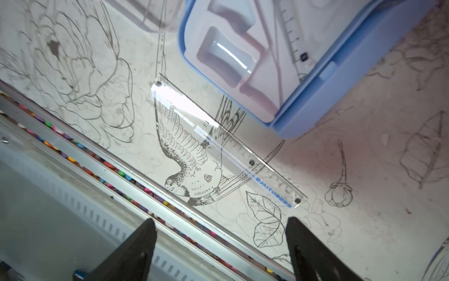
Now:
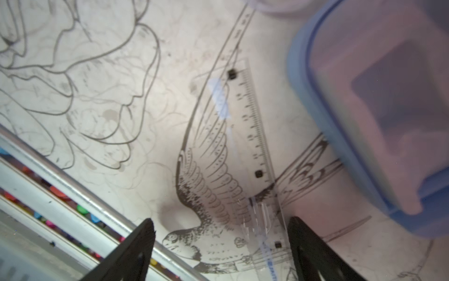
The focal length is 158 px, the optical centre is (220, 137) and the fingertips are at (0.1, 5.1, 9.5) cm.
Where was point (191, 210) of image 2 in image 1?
[173, 160]
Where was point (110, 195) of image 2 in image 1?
[130, 159]
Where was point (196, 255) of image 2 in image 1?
[186, 192]
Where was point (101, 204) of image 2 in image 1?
[128, 166]
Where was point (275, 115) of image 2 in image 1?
[196, 86]
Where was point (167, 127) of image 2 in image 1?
[145, 110]
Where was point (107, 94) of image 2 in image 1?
[114, 100]
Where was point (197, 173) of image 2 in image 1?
[168, 134]
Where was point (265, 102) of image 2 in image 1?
[187, 80]
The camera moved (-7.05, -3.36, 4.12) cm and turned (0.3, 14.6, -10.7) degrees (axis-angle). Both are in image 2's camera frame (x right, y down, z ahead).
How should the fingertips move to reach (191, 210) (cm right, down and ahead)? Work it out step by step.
In image 1: (173, 160)
Lens distortion: small
With the camera's turn undone = (173, 160) rotated by (-0.3, -14.6, 10.7) degrees = (120, 149)
Shift in x = 120 - 191 = -71 px
Pixels from centre = 120 - 220 = -100 px
Depth = (focal length * move right - pixels from centre * move ahead) / shift = (158 * (-7.05) - (-100) * 4.12) / (-71) = (-1113.9 - (-412)) / (-71) = -701.9 / (-71) = 9.9 cm
Right of the camera: about -1.8 cm
Down from the camera: about 4.3 cm
Offset = (right, down, depth) - fingertips = (-1.8, 4.3, 9.9) - (0.1, 5.1, 9.5) = (-1.9, -0.8, 0.4) cm
Is that point where the fingertips would close? maybe
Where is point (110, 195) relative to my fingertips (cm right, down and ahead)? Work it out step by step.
In image 1: (130, 159)
Lens distortion: small
With the camera's turn undone = (130, 159) rotated by (-0.3, -14.6, 10.7) degrees = (63, 140)
Shift in y = 140 - 195 = -55 px
Pixels from centre = 140 - 137 = 3 px
Depth = (focal length * move down - pixels from centre * move ahead) / shift = (158 * (-3.36) - 3 * 4.12) / (-55) = (-530.88 - 12.36) / (-55) = -543.24 / (-55) = 9.9 cm
Right of the camera: about -6.9 cm
Down from the camera: about 3.4 cm
Offset = (right, down, depth) - fingertips = (-6.9, 3.4, 9.9) - (0.1, 5.1, 9.5) = (-7.0, -1.7, 0.4) cm
Is that point where the fingertips would close? no
